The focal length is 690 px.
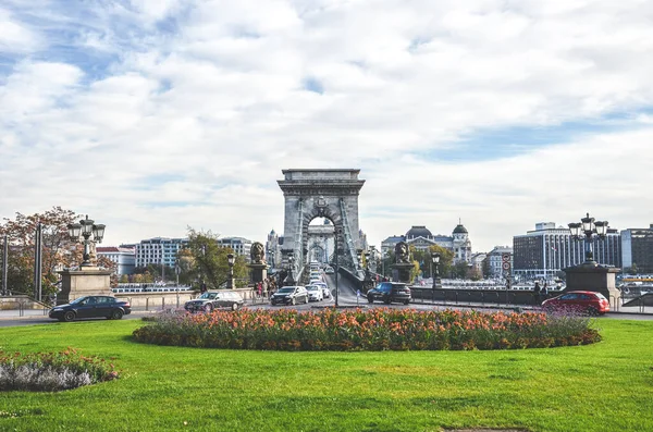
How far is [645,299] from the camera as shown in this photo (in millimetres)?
38344

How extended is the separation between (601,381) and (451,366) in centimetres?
282

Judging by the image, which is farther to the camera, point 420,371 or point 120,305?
point 120,305

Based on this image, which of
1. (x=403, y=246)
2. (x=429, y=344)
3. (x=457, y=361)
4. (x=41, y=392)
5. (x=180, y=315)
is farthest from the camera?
(x=403, y=246)

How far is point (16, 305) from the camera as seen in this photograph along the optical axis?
36.3m

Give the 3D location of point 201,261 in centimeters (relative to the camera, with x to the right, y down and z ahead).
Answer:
(-1177, 432, 6475)

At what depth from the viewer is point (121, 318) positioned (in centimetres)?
2994

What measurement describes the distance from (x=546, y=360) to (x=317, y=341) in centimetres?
525

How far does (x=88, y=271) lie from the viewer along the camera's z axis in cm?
3400

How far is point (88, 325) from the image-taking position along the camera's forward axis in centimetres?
2484

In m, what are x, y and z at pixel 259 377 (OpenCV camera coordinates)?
(-1.17, 2.81, 11.95)

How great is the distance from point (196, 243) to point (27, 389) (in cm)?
5693

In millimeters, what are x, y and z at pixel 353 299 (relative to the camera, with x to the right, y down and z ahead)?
(1964, 6171, 50469)

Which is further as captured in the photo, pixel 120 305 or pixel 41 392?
pixel 120 305

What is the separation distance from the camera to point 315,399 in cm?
993

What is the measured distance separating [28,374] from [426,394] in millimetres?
6378

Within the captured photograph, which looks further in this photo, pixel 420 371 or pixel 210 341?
pixel 210 341

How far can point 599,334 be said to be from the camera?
18250 mm

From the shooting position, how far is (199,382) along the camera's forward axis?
37.5 feet

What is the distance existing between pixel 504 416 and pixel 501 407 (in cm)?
45

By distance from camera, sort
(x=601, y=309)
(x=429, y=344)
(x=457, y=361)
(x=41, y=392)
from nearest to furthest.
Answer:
1. (x=41, y=392)
2. (x=457, y=361)
3. (x=429, y=344)
4. (x=601, y=309)

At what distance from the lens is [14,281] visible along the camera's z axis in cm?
4628

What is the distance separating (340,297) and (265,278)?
23.3 feet
